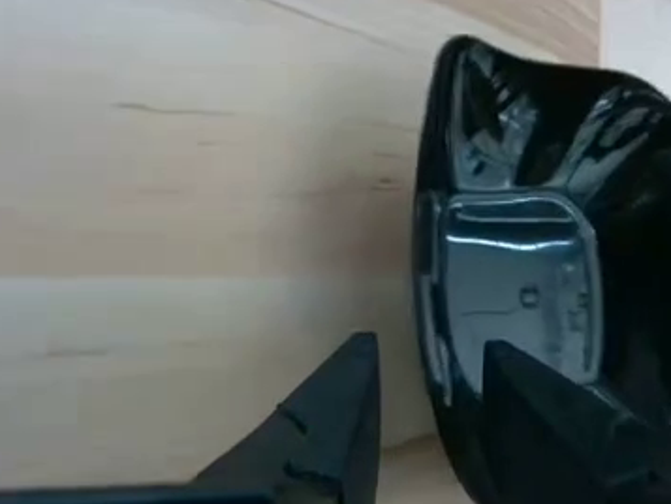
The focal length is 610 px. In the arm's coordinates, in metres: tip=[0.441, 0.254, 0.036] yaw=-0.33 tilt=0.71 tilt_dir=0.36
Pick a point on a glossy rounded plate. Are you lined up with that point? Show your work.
Glossy rounded plate: pixel (576, 290)
Spot straight below the gripper: (439, 363)
Gap right in the picture ≈ 0.029 m
Gap up in the picture ≈ 0.013 m
Picture right, in the arm's axes = (cos(yaw), sin(yaw)) = (cos(-0.33), sin(-0.33)) = (0.946, -0.324)
Picture up, in the arm's axes = (-sin(yaw), cos(yaw)) = (0.324, 0.946)
Move = gap right · picture right + gap up · picture up = 0.029 · (0.946, -0.324) + 0.013 · (0.324, 0.946) = (0.032, 0.003) m
Target = tip + move = (0.441, 0.254) + (0.032, 0.003) = (0.473, 0.257) m
Length of the move = √(0.032² + 0.003²) = 0.032 m
Lined up (within 0.02 m)? 0.032 ≥ 0.02, so no
